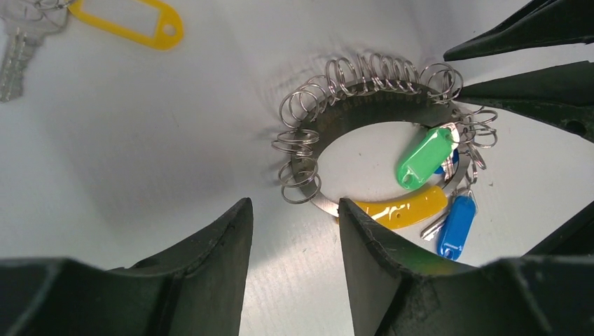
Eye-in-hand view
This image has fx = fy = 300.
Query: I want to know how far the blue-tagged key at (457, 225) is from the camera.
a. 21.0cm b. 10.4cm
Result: a
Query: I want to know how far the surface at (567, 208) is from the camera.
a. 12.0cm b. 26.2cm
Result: b
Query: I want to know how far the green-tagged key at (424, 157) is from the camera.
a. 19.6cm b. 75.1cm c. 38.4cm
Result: a
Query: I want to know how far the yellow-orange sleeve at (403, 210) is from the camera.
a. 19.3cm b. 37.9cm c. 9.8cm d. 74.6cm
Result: a
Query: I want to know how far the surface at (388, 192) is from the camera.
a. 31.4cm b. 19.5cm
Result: b
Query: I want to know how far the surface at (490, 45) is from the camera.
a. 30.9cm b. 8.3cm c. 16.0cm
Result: c
